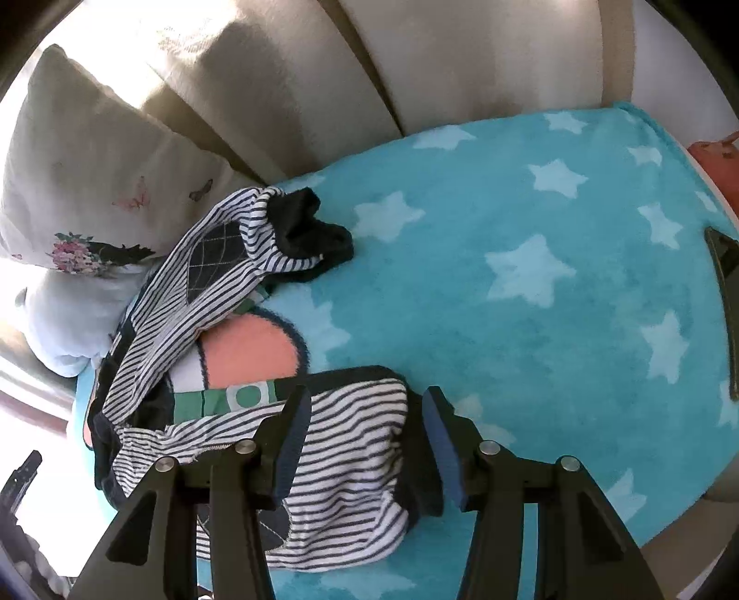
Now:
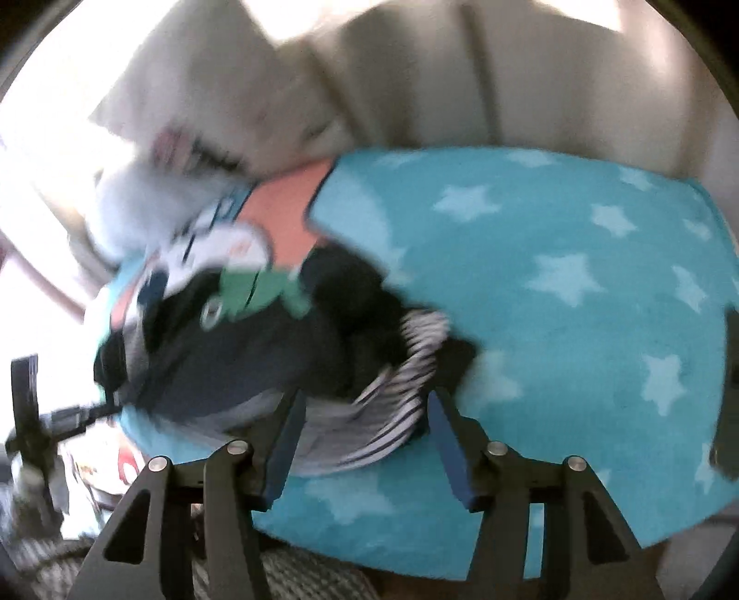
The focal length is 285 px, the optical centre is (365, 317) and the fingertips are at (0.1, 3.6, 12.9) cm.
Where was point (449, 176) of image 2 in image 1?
[357, 192]
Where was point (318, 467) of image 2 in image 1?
[324, 565]
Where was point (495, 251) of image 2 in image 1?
[435, 269]
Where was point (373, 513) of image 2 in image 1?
[396, 589]
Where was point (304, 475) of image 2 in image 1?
[315, 571]
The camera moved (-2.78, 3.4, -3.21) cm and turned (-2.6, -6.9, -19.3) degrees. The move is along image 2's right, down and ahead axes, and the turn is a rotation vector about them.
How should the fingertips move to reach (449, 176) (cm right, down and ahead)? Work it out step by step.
Match in image 1: (357, 192)
Lens distortion: too large to triangulate
Estimated depth ≈ 26.1 cm
Right of the camera ≈ 8.7 cm
Down from the camera ≈ -14.7 cm
From the fingertips = (right, down, depth) - fingertips = (8.7, -14.7, 26.1) - (0.1, 3.6, 12.9) = (8.6, -18.3, 13.2) cm
Is that point where the fingertips would close? no
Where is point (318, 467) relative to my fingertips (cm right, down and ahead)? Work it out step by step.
Match in image 1: (324, 565)
Lens distortion: too large to triangulate
Estimated depth ≈ 16.9 cm
Right of the camera ≈ -3.2 cm
Down from the camera ≈ 10.0 cm
From the fingertips = (right, down, depth) - fingertips = (-3.2, 10.0, 16.9) - (0.1, 3.6, 12.9) = (-3.3, 6.4, 4.0) cm
Is that point where the fingertips would close? no
